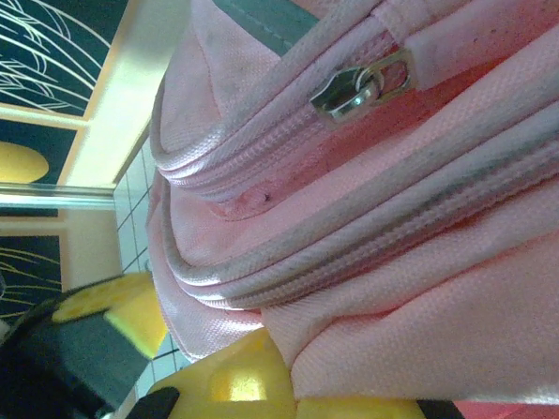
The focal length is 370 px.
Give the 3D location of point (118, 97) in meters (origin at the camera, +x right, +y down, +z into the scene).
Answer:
(-0.280, -0.194, 0.646)

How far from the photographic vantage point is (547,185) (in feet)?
0.191

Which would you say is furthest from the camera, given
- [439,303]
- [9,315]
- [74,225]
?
[74,225]

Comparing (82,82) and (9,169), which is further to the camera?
(9,169)

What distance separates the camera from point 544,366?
5.4cm

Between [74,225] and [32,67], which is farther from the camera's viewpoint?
[74,225]

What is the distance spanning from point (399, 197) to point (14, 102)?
2.356 feet

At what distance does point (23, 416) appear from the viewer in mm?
168

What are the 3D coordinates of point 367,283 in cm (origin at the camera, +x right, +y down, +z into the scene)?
(1.7, 1.4, 7.1)

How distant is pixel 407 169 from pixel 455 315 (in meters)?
0.026

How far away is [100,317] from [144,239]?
1.858ft

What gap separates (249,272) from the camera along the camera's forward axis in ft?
0.268

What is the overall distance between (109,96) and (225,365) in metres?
0.670

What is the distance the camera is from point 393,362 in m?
0.062

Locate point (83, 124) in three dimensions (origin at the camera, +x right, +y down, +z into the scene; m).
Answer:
(-0.360, -0.157, 0.684)

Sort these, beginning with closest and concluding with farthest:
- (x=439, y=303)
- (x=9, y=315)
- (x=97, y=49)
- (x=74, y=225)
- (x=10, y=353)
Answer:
(x=439, y=303), (x=10, y=353), (x=97, y=49), (x=9, y=315), (x=74, y=225)

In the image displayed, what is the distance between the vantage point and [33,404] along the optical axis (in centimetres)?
17.7

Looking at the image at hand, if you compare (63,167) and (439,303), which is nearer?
(439,303)

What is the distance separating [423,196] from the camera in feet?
0.210

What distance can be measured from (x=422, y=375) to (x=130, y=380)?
17.8cm

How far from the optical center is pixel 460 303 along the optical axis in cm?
6.1

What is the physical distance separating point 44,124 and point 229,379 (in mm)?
740

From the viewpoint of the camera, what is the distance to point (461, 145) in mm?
61
